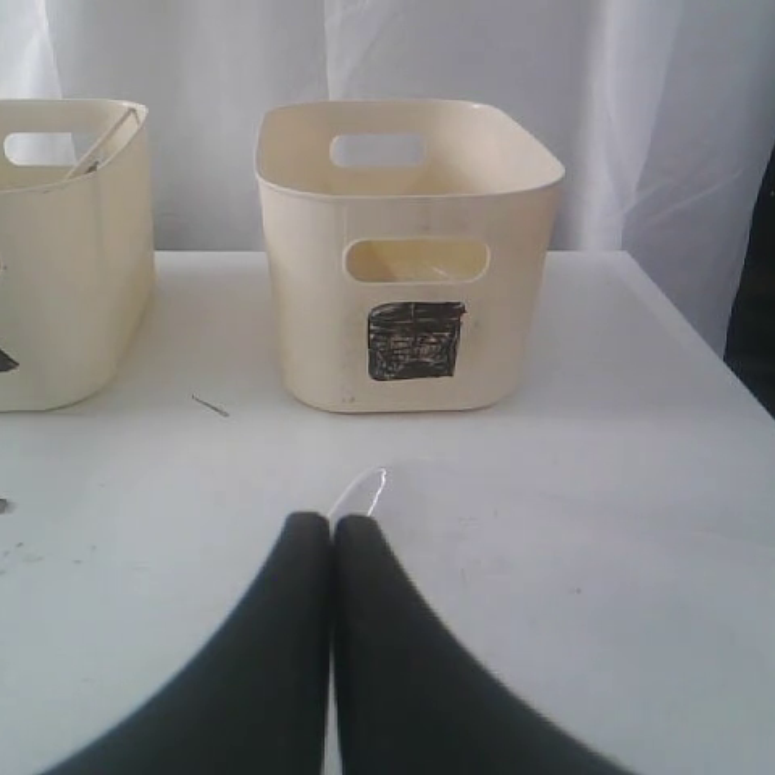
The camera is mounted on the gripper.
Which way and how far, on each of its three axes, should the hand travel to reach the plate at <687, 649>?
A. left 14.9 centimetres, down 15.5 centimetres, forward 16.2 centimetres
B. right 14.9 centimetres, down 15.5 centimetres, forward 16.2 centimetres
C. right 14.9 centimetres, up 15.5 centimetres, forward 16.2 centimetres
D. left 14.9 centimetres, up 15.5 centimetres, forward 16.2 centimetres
B

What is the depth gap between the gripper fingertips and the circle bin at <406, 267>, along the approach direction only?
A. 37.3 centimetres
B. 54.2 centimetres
A

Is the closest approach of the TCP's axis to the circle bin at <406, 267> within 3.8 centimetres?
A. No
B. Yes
A

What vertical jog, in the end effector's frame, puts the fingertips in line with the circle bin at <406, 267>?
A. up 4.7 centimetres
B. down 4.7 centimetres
B

